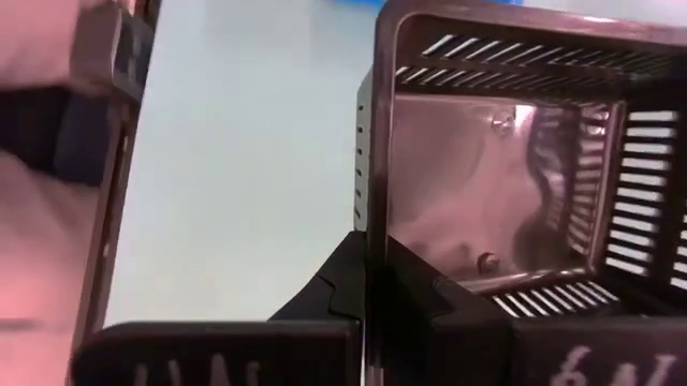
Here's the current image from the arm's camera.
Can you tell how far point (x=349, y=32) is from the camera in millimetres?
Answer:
289 mm.
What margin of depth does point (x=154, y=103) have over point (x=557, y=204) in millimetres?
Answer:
81 mm.
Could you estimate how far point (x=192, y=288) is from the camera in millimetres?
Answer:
255 mm.
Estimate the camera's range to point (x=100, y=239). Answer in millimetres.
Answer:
251 mm.
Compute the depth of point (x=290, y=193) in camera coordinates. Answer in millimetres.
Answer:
271 mm.
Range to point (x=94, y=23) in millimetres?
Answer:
214 mm.
